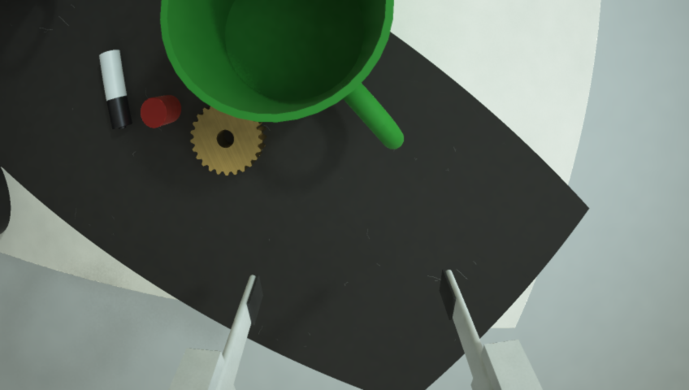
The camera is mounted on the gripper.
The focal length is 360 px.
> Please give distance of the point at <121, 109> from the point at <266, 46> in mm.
About 100 mm.
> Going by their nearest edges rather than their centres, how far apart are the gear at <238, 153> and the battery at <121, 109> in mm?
About 47 mm.
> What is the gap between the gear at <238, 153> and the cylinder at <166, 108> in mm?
About 15 mm.
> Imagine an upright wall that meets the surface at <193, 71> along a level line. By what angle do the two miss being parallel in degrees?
About 0°.
